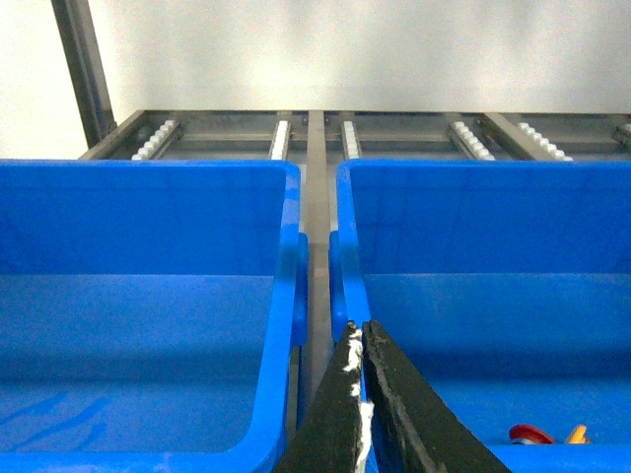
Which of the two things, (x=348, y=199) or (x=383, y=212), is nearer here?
(x=348, y=199)

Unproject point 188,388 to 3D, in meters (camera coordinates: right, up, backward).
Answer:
(-0.133, -0.138, -0.387)

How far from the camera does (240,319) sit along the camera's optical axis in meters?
0.452

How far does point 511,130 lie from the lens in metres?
0.940

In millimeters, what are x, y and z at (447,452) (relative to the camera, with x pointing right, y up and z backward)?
(19, -33, -63)

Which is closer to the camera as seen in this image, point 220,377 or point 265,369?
point 265,369

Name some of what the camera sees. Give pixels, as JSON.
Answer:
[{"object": "blue box", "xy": [473, 169]}]

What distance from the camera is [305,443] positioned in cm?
6.4

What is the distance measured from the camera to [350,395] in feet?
0.251

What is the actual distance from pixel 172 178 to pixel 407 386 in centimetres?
40.6

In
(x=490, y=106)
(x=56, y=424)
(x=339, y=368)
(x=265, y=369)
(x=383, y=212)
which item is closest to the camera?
(x=339, y=368)

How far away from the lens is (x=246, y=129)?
1047 millimetres

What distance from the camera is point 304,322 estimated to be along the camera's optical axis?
10.84 inches

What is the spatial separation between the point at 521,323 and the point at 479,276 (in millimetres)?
80

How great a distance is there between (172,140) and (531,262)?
84.2 centimetres

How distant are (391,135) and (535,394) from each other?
79.8 cm

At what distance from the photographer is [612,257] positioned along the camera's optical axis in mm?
510

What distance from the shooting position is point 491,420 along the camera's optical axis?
0.370 metres
